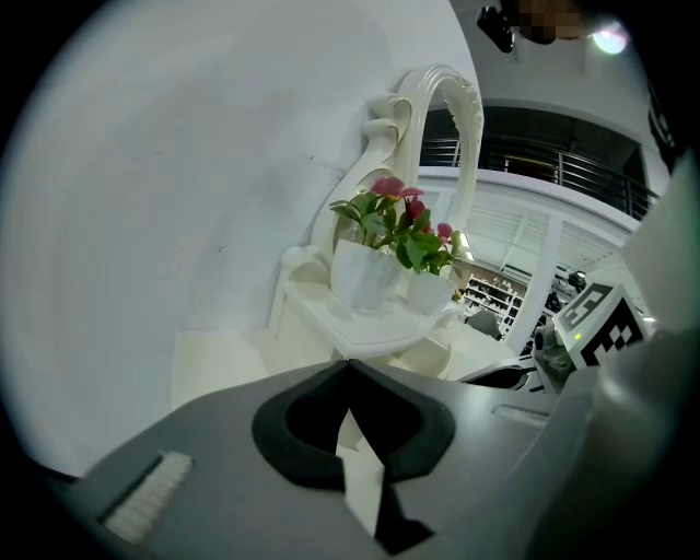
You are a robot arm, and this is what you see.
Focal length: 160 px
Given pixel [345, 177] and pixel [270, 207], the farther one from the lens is pixel [345, 177].
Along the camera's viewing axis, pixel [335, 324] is 13.6 centimetres out.
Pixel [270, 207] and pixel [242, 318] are 14.7 centimetres apart.
